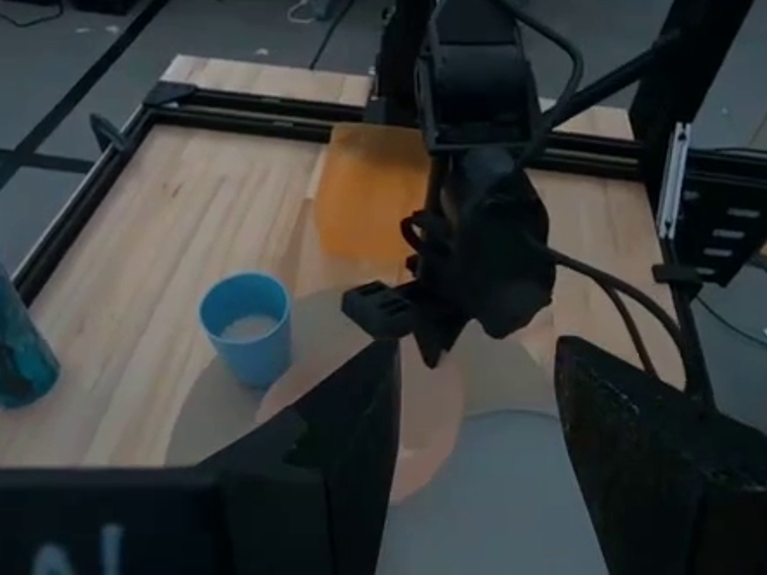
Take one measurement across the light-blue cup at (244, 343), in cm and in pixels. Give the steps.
Actual size ≈ 10.6 cm
Opposite edges: (244, 272), (244, 383)
Apparent size = 383 - 272 = 111 px
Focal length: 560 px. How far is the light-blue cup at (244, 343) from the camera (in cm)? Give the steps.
Distance from the camera = focal length × actual size / apparent size = 560 × 10.6 / 111 = 53.5 cm
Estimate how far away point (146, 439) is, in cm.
51.2
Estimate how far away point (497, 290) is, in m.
0.368
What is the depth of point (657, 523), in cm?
6.9
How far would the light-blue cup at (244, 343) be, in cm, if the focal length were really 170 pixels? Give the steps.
Distance from the camera = focal length × actual size / apparent size = 170 × 10.6 / 111 = 16.2 cm
